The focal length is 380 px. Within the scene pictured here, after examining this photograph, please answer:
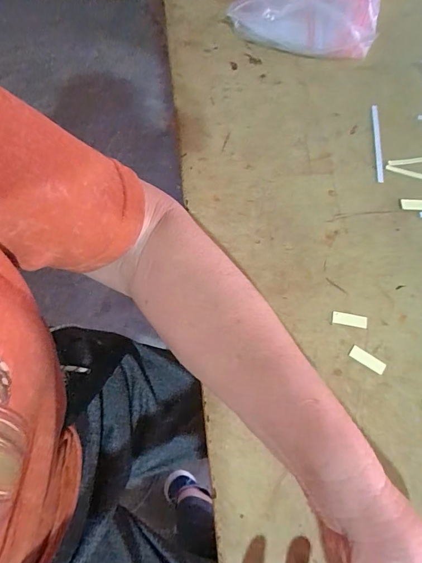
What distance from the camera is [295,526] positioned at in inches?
10.14

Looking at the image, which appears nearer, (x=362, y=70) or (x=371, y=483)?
(x=371, y=483)

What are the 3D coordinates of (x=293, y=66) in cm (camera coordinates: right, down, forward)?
(9.1, -23.7, 41.5)

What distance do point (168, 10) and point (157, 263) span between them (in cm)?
36.1

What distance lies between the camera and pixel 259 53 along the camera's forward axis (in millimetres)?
418

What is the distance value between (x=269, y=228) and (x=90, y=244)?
0.16 m

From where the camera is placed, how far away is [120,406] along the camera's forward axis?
0.45 m

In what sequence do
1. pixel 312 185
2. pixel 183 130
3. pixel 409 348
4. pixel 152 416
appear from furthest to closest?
pixel 152 416 > pixel 183 130 > pixel 312 185 > pixel 409 348

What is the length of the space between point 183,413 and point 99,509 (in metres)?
0.14

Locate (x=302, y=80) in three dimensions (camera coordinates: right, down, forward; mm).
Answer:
(100, -220, 411)

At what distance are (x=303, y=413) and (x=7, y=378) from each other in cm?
18.5

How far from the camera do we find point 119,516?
458mm

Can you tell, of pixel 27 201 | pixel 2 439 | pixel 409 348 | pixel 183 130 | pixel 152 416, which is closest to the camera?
pixel 27 201

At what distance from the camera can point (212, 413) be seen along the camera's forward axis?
0.29m

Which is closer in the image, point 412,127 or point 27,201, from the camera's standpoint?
point 27,201

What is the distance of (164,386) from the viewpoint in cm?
48.9

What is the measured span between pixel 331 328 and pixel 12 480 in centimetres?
25.5

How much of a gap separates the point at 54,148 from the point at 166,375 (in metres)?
0.34

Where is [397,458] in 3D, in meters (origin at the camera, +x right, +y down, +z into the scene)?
(0.135, 0.128, 0.273)

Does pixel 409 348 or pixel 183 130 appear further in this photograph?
pixel 183 130

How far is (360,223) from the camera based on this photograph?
0.34 metres

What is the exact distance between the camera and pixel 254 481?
0.27 metres

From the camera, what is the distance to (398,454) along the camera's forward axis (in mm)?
274
